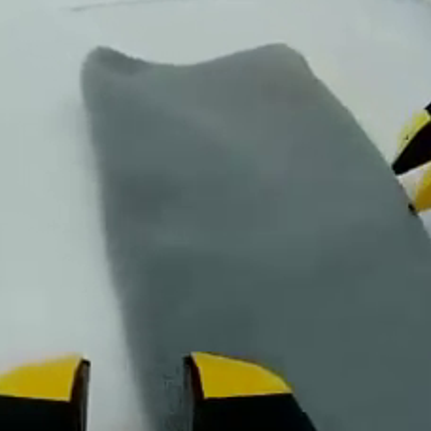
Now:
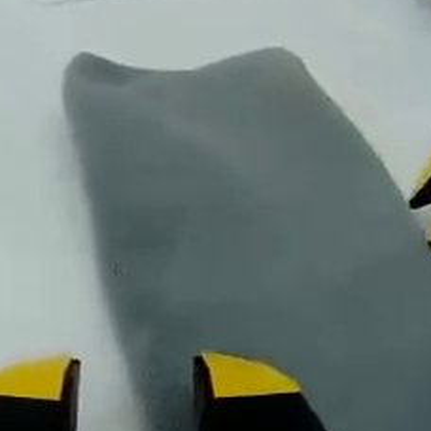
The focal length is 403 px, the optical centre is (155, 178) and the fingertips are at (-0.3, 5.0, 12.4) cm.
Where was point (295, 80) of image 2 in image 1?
[295, 72]
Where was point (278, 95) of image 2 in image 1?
[280, 86]
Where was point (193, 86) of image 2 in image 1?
[202, 78]
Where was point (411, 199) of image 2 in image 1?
[393, 166]
